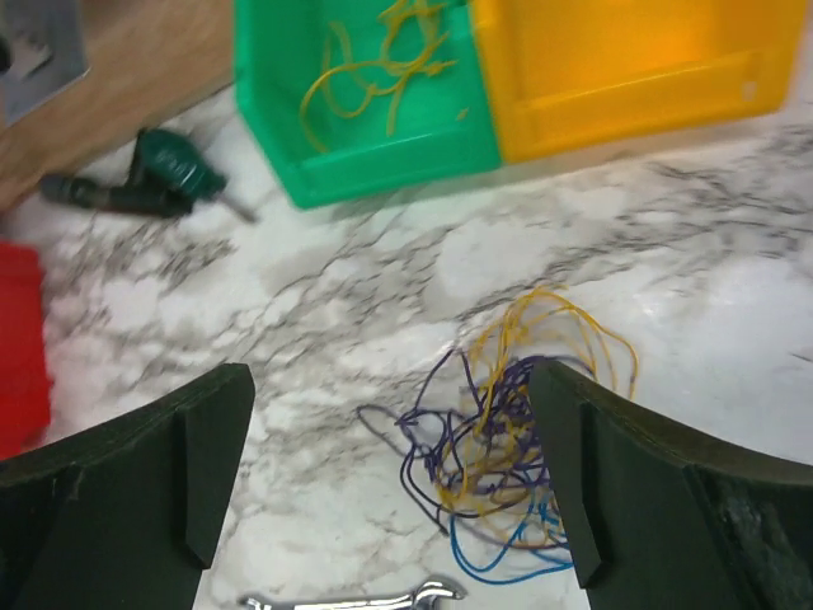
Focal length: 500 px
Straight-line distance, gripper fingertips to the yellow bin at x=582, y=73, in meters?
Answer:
That's about 0.205 m.
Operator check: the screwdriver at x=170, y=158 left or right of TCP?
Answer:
Confirmed: left.
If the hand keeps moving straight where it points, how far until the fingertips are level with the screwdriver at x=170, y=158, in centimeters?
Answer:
20.5 cm.
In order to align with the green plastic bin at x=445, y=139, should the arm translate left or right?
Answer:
Going by the photo, right.
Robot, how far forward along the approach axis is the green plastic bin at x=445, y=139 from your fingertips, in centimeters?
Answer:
It's 13.9 cm.
